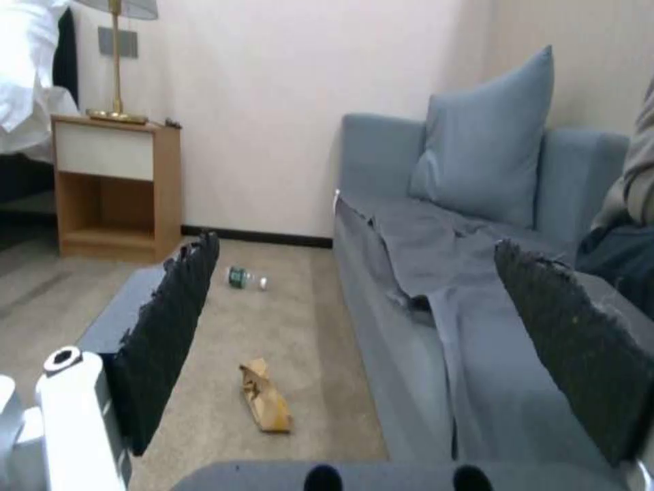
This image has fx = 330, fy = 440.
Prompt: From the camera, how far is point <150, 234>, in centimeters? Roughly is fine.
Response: 154 centimeters

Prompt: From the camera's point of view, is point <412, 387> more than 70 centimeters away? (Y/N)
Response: N

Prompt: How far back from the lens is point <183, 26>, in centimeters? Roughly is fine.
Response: 165 centimeters

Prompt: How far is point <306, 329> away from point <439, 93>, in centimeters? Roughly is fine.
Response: 113 centimeters

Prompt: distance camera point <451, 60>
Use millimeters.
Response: 1804 millimeters

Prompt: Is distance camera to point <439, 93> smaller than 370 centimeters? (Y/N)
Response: Y

